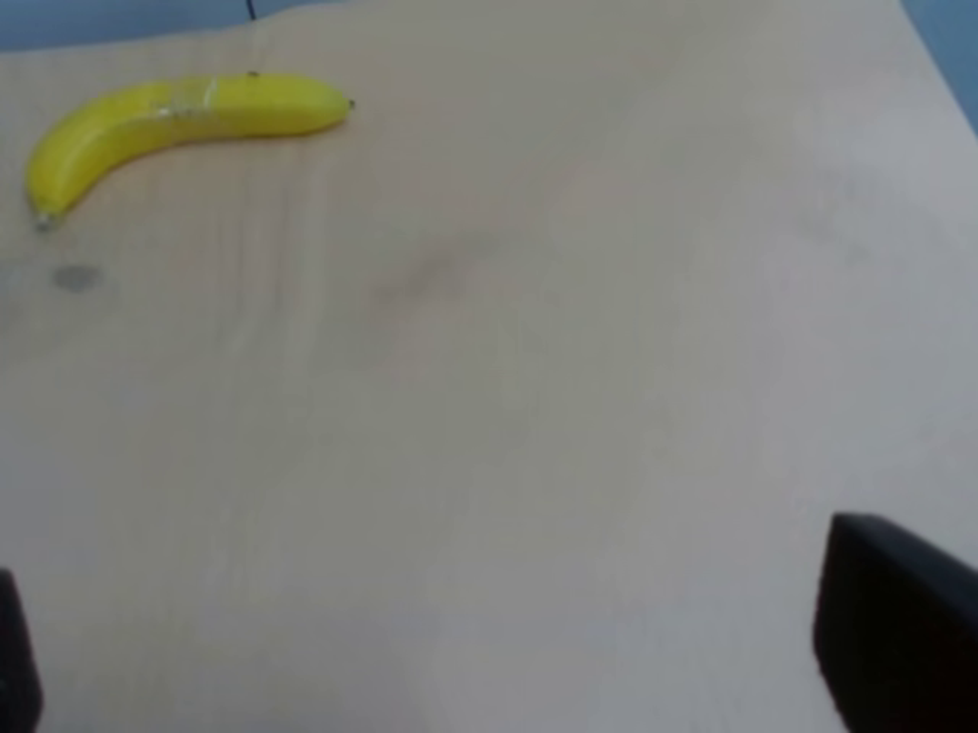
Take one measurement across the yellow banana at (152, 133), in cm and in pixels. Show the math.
Actual size ≈ 16.6 cm
Edge pixels: (27, 177), (310, 79)
Size in pixels = √((310 - 27)² + (177 - 79)²) = 299 px
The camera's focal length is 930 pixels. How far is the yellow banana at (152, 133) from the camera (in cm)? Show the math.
Depth = focal length · actual size / size in pixels = 930 · 16.6 / 299 = 51.6 cm
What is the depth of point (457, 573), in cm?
39.7
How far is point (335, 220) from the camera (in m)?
0.52
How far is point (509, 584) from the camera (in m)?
0.39
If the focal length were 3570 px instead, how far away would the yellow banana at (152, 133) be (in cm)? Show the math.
Depth = focal length · actual size / size in pixels = 3570 · 16.6 / 299 = 198.2 cm
